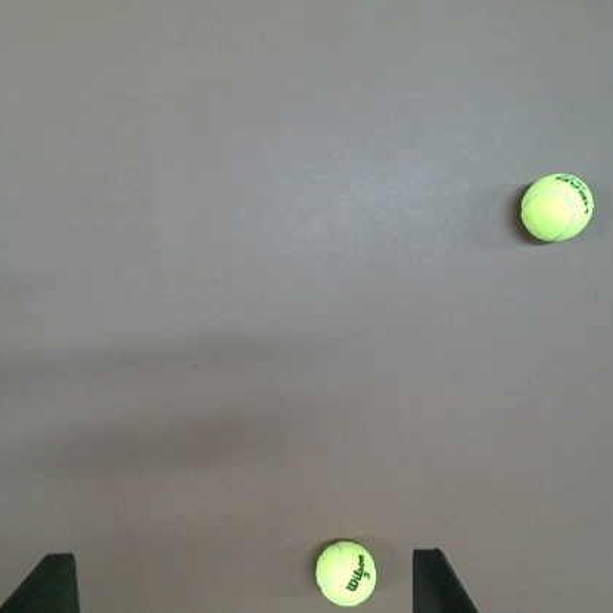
Do you know how wide the tennis ball is?
0.07 m
